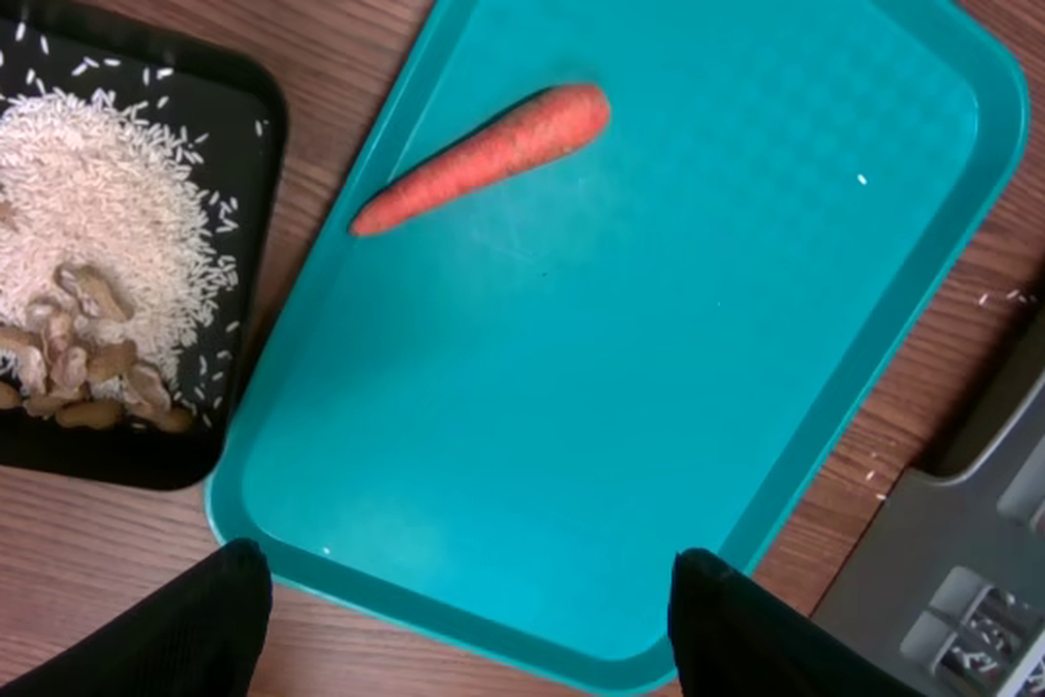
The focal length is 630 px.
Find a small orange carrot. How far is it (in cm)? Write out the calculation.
Pixel: (480, 157)
Edges: (353, 223), (606, 96)
Size in pixels = sqrt((606 - 353)**2 + (223 - 96)**2) = 283 px
Physical size ~ 12.6 cm
Distance from the camera = focal length * physical size / size in pixels = 630 * 12.6 / 283 = 28.0 cm
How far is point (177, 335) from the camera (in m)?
0.294
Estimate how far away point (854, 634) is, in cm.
39.1
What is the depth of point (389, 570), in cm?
34.5
